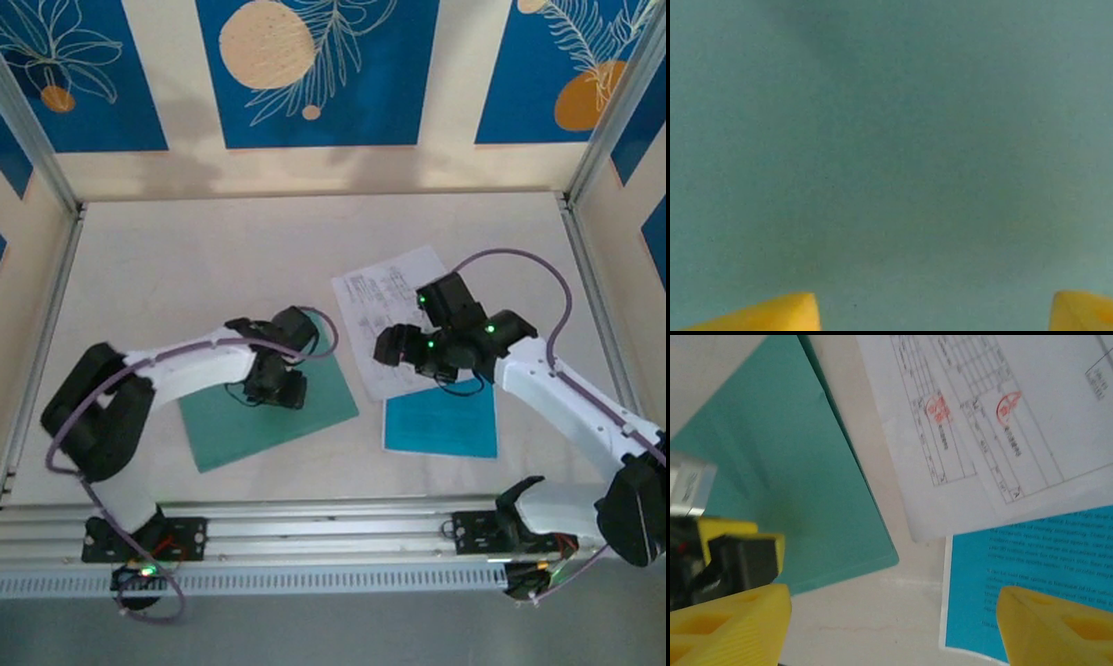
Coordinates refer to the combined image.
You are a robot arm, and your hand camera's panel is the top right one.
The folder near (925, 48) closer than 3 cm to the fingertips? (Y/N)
N
